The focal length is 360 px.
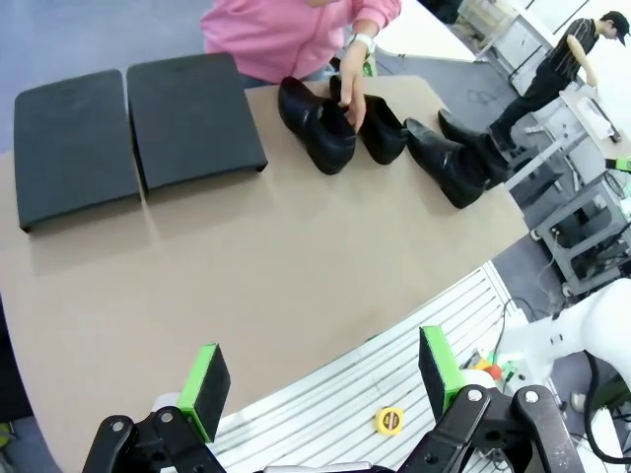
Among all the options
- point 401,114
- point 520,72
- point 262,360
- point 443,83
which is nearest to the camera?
point 262,360

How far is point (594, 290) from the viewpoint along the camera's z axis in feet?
6.693

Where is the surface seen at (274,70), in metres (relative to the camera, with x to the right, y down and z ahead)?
(-0.102, -0.420, 0.807)

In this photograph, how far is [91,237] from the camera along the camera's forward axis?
51.5cm

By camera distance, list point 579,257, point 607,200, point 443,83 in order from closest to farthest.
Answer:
point 607,200 → point 579,257 → point 443,83

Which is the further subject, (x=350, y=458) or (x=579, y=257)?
(x=579, y=257)

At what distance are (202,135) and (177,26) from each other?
2029 millimetres

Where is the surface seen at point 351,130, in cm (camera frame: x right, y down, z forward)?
(7.1, -22.5, 70.0)

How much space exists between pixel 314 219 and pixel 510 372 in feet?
2.076

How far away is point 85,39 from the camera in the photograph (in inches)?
66.40

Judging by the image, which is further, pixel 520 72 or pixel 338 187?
pixel 520 72

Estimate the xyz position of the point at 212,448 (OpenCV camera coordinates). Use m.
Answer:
(-0.190, 0.378, 0.563)

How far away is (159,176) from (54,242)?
0.216 metres

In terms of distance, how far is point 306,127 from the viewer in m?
0.685

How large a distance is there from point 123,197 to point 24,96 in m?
0.282

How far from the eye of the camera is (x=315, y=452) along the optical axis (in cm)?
61.7

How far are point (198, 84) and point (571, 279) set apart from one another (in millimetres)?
2592

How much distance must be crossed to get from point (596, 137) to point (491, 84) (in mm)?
1947

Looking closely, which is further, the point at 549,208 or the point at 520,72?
the point at 520,72

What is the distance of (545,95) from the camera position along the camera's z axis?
6.675 feet

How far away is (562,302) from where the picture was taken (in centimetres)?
215.5

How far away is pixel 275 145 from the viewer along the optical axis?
0.723 meters

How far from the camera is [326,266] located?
2.107 ft
